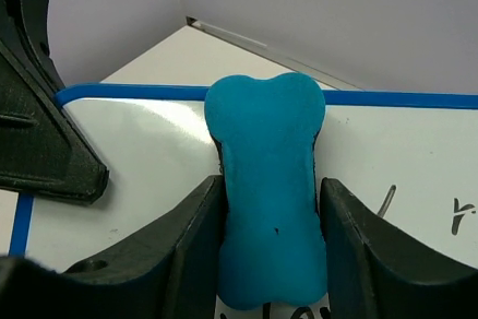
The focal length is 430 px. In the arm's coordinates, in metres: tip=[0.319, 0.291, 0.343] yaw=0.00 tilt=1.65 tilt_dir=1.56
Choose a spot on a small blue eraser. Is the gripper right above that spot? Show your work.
Small blue eraser: pixel (265, 122)
Spot straight below the gripper: (265, 180)
Error right in the image ≈ 0.002 m
Error up in the image ≈ 0.001 m
Image right, in the arm's axes = (cos(yaw), sin(yaw)) = (cos(0.00), sin(0.00)) = (1.000, 0.000)
Image up, in the arm's axes = (-sin(yaw), cos(yaw)) = (0.000, 1.000)
Move = error right × image right + error up × image up = 0.002 × (1.000, 0.000) + 0.001 × (0.000, 1.000) = (0.002, 0.001) m
Goal = tip + move = (0.319, 0.291) + (0.002, 0.001) = (0.321, 0.292) m
Distance to move = √(0.002² + 0.001²) = 0.002 m
Lined up (within 0.02 m)? 0.002 < 0.02, so yes
